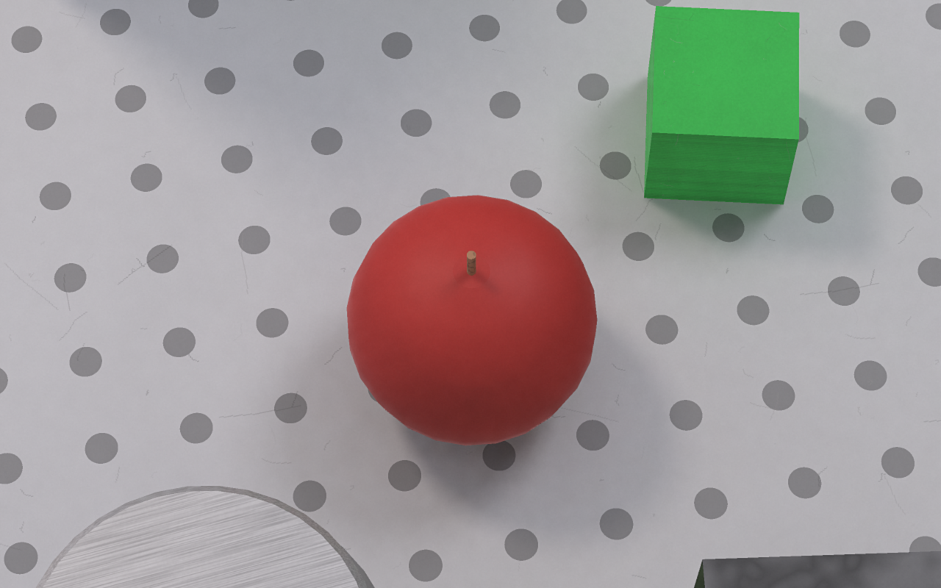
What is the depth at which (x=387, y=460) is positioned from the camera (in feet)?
2.494

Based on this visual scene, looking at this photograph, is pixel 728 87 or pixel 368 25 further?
pixel 368 25

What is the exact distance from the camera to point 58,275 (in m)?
0.785

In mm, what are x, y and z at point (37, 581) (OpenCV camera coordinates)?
(-121, 81, 746)

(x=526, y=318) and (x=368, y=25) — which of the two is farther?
(x=368, y=25)

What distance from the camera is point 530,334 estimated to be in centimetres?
71.3

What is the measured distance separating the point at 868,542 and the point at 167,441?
202mm

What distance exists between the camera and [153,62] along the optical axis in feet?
2.672

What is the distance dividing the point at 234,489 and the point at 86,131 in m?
0.224

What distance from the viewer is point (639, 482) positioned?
757mm

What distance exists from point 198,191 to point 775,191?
172mm

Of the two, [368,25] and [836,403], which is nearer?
[836,403]

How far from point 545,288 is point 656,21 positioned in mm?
101

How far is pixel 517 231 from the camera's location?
723 millimetres

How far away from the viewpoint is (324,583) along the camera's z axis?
600 millimetres

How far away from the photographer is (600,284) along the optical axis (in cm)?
78.3

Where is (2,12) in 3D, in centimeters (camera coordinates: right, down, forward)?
(-14.5, -8.7, 82.2)
